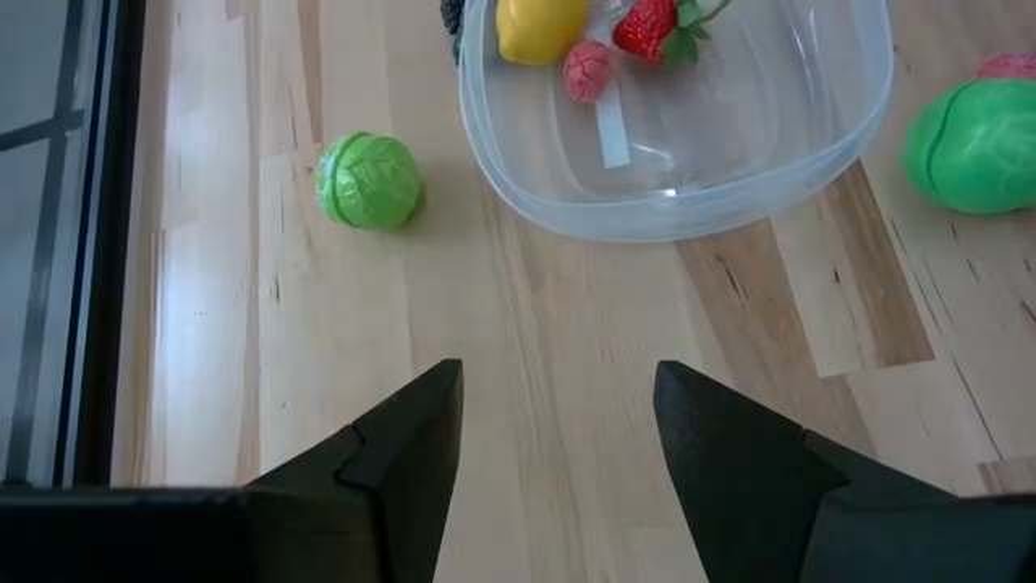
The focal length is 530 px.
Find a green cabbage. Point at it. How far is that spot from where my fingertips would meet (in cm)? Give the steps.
Where the fingertips would meet: pixel (571, 388), depth ≈ 11.0 cm
Green cabbage: pixel (371, 178), depth ≈ 25.0 cm
Ahead = object depth - fingertip depth = 25.0 - 11.0 = 14.0 cm
Right of the fingertips ≈ -8.2 cm
Down from the fingertips ≈ -7.5 cm
Total distance = √(ahead² + right² + down²) = √(14.0² + (-8.2)² + (-7.5)²) = 17.9 cm
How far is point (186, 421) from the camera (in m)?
0.277
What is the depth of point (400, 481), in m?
0.064
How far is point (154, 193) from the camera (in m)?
0.331
